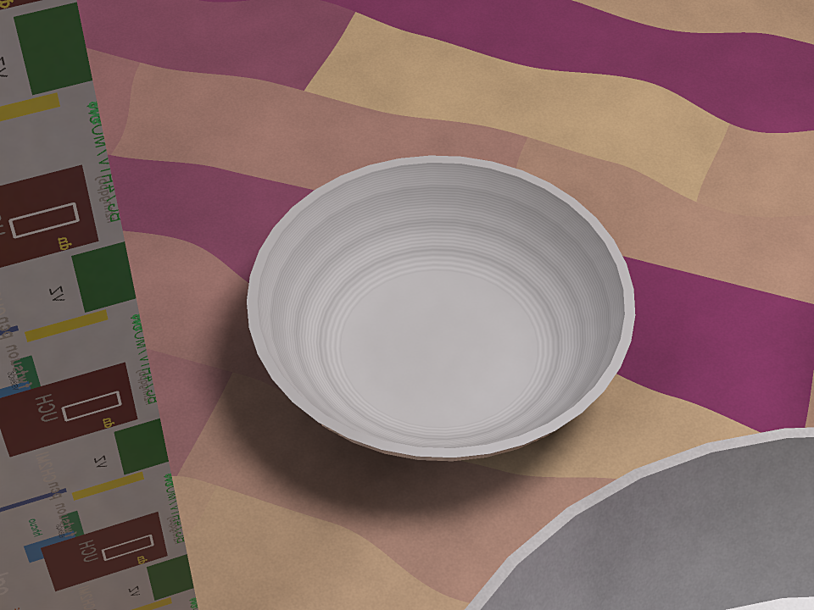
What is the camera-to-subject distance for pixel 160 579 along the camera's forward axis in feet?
1.227

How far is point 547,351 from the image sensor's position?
0.478m

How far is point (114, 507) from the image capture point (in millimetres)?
345

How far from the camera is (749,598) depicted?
42.7 cm

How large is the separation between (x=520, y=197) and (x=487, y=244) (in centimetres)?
1.8

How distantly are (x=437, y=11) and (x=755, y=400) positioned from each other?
0.641ft

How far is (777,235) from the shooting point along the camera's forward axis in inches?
20.27

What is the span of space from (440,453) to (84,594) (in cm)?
10.6

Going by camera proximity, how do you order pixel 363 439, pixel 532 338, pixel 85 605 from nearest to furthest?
pixel 85 605
pixel 363 439
pixel 532 338

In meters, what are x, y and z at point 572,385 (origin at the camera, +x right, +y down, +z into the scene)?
(0.047, 0.023, 0.460)

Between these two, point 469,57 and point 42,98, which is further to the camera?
point 469,57

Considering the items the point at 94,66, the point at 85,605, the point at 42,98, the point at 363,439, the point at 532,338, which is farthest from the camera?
the point at 94,66

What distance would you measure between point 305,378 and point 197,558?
2.37 inches

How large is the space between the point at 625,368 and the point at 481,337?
0.044 m

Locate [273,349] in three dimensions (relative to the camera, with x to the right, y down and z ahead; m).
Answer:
(-0.038, 0.013, 0.456)

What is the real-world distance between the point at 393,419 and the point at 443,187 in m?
0.079

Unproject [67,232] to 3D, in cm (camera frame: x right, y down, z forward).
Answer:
(-5.9, -1.3, 27.7)

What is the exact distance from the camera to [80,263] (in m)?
0.284

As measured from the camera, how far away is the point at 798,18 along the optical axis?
0.581 meters

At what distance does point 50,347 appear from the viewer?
29.9cm

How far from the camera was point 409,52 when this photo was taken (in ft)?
1.864

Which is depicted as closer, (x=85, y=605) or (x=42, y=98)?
(x=42, y=98)

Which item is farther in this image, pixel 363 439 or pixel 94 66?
pixel 94 66
